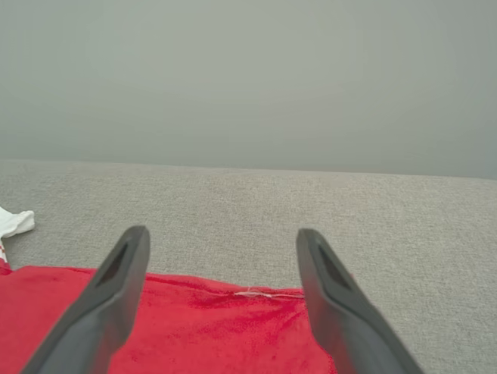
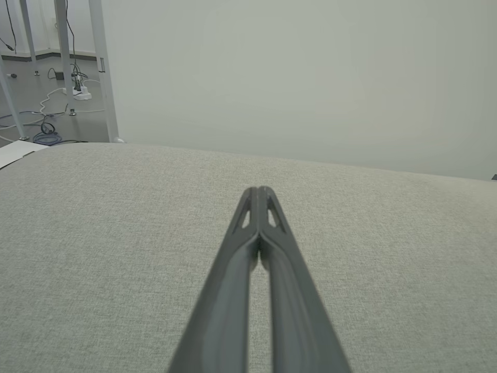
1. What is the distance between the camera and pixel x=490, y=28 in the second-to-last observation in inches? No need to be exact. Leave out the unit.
20
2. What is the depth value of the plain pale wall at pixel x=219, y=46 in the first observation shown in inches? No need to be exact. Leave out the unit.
22
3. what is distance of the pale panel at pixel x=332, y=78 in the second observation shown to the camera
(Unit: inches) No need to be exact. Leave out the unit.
24
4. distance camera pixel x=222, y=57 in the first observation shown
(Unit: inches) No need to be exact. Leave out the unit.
23
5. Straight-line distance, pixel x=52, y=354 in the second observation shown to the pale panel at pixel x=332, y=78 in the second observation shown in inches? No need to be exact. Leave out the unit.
26
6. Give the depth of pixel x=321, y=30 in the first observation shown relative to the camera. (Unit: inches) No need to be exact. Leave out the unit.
21
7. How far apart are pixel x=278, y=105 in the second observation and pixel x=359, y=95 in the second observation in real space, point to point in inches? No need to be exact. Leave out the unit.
8
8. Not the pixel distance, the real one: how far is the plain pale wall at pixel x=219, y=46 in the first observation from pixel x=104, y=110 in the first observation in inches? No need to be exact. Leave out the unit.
10
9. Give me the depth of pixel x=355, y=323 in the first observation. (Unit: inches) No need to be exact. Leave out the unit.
3
